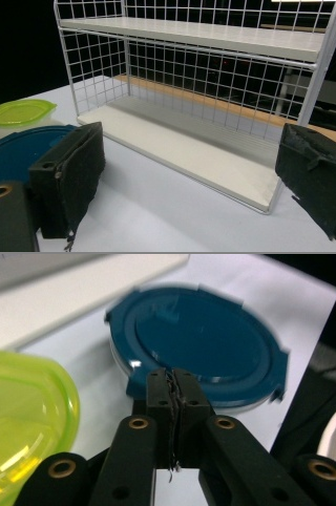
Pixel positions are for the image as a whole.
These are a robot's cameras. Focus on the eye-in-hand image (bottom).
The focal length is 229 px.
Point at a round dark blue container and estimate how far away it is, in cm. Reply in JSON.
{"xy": [203, 351], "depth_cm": 18.0}
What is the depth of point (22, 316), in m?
0.252
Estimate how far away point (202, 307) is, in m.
0.215
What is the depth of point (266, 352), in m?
0.190
